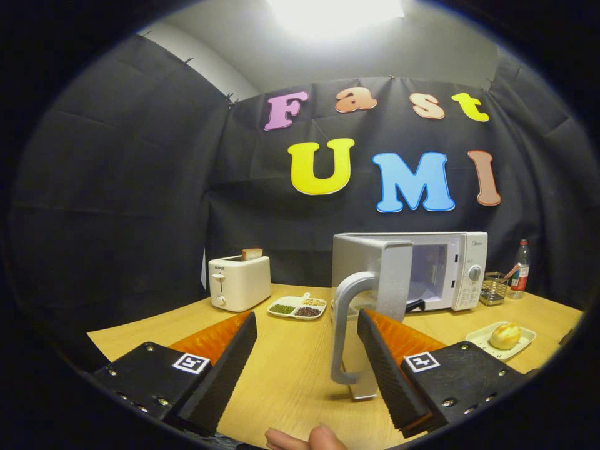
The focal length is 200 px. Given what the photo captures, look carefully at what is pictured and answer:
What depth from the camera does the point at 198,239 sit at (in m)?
0.93

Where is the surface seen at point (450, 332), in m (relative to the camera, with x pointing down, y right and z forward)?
(0.255, 0.315, 0.282)

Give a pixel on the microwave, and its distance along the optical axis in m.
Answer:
[454,269], 0.370 m

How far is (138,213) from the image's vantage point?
63.2 cm

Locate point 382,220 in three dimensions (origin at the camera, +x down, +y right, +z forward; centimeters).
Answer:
(-2.4, 33.1, 77.4)

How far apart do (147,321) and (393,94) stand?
1.53 metres

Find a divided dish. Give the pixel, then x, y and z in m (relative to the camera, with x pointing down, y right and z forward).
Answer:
(297, 307), at (0.266, -0.008, 0.533)

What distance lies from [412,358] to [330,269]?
0.77 metres

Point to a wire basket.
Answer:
[494, 289]

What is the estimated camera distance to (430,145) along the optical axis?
0.73 m

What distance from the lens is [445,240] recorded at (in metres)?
0.38

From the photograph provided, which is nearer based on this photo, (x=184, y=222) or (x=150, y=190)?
(x=150, y=190)

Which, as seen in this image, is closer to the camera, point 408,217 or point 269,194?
point 408,217

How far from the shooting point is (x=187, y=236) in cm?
87.1

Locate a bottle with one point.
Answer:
(522,272)

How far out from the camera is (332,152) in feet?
2.90

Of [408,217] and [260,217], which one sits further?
[260,217]

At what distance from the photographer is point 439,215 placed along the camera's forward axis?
27.10 inches

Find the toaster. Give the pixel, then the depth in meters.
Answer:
[239, 282], 0.511 meters

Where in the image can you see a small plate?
[522, 344]

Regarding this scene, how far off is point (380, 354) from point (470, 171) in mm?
974

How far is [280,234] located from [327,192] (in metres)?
0.29

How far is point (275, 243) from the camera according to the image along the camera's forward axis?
904mm
